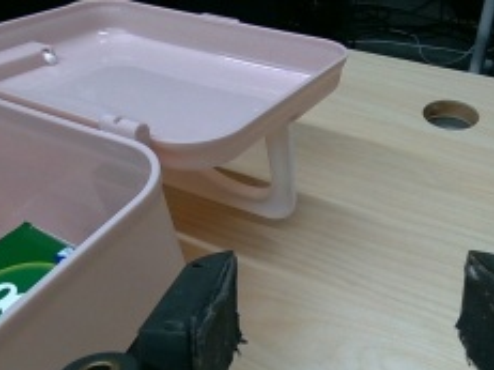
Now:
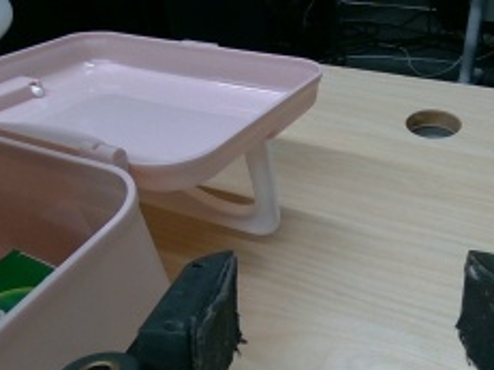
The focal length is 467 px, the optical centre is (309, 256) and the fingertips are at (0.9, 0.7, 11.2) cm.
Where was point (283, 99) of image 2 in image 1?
[307, 82]
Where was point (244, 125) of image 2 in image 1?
[268, 106]
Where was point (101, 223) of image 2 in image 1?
[121, 201]
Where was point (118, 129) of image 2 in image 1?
[137, 103]
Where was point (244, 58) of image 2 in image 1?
[267, 36]
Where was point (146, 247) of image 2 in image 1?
[166, 226]
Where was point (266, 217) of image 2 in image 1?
[281, 201]
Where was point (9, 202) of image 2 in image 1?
[21, 172]
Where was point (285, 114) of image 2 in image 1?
[308, 97]
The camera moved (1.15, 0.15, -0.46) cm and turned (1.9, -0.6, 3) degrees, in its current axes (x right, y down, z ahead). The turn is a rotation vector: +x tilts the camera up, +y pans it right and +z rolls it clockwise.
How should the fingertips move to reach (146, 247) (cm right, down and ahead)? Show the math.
Match in image 1: (166, 226)
Lens distortion: small
Without the rotation = (166, 226) rotated by (-1.9, 0.6, -3) degrees = (171, 249)
Shift in x = 171 - 146 = 25 px
Pixels from centre = 171 - 309 = -138 px
Depth = (focal length × move right - pixels from centre × move ahead) / shift = (467 × 1.15 - (-138) × (-0.46)) / 25 = (537.05 - 63.48) / 25 = 473.57 / 25 = 18.9 cm
Right of the camera = (x - centre x) × depth / focal length = (146 - 309) × 18.9 / 467 = -6.6 cm
Down from the camera = (y - centre y) × depth / focal length = (247 - 256) × 18.9 / 467 = -0.4 cm
Offset = (right, down, depth) - fingertips = (-6.6, -0.4, 18.9) - (0.9, 0.7, 11.2) = (-7.5, -1.1, 7.7) cm
Between the fingers? no
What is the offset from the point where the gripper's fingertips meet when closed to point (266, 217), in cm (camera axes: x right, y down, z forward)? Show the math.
Match in image 1: (281, 201)
Lens distortion: small
Without the rotation = (281, 201) rotated by (-1.9, 0.6, -3) degrees = (284, 218)
Shift in x = 284 - 266 = 18 px
Pixels from centre = 284 - 309 = -25 px
Depth = (focal length × move right - pixels from centre × move ahead) / shift = (467 × 1.15 - (-25) × (-0.46)) / 18 = (537.05 - 11.5) / 18 = 525.55 / 18 = 29.2 cm
Right of the camera = (x - centre x) × depth / focal length = (266 - 309) × 29.2 / 467 = -2.7 cm
Down from the camera = (y - centre y) × depth / focal length = (217 - 256) × 29.2 / 467 = -2.4 cm
Offset = (right, down, depth) - fingertips = (-2.7, -2.4, 29.2) - (0.9, 0.7, 11.2) = (-3.6, -3.1, 18.0) cm
Between the fingers? no
